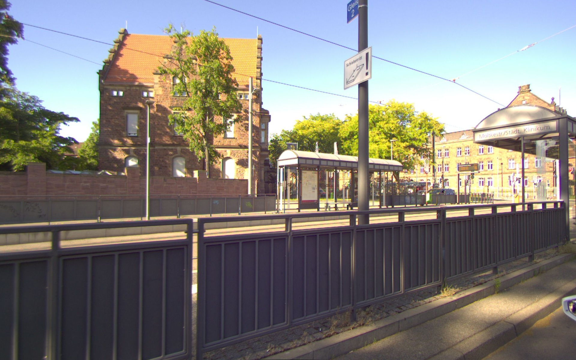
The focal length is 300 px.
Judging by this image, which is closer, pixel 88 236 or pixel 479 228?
pixel 479 228

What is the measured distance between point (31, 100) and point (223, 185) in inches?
676

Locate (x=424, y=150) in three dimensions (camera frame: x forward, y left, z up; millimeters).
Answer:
(39410, -17979, 4032)

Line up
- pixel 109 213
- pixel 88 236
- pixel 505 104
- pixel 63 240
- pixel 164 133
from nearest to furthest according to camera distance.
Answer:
pixel 505 104 → pixel 63 240 → pixel 88 236 → pixel 109 213 → pixel 164 133

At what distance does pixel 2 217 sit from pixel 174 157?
78.3 feet

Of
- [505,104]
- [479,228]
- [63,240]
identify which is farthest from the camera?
[63,240]

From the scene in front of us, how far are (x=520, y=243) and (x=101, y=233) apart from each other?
1059 cm

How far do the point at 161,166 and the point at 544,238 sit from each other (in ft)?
107

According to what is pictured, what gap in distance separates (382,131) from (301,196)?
2526cm

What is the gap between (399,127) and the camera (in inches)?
1590

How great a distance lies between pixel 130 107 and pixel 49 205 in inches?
1023

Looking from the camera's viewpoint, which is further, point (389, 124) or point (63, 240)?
point (389, 124)

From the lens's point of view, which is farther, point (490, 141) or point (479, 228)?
point (490, 141)

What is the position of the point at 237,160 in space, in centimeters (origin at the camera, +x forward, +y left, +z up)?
(3349, 598, 234)

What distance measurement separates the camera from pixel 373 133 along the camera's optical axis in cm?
3830

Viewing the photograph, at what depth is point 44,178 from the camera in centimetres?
1678

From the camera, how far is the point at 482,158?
70.7 meters

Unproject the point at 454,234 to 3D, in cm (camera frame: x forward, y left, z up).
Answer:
(370, -206, -63)

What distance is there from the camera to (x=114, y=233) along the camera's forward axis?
9245 mm

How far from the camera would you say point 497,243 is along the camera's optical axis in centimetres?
435

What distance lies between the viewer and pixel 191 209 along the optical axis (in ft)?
42.5

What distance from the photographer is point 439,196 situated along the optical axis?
2492 cm

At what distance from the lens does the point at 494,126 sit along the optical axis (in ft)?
23.9
